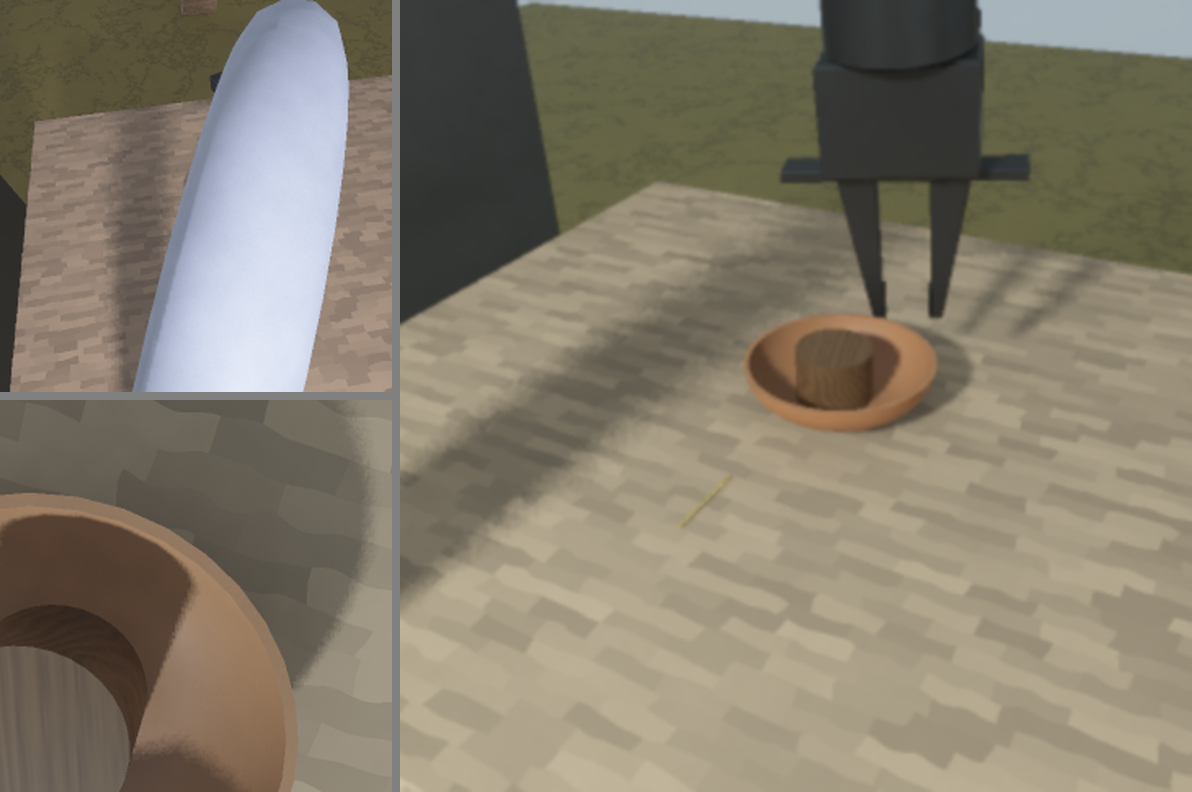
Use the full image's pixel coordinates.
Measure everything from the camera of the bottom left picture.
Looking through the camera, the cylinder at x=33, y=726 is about 17 cm away.
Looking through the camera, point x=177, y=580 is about 19 cm away.
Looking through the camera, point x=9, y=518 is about 18 cm away.
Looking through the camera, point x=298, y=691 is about 21 cm away.
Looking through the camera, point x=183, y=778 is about 21 cm away.
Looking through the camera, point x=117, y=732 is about 17 cm away.
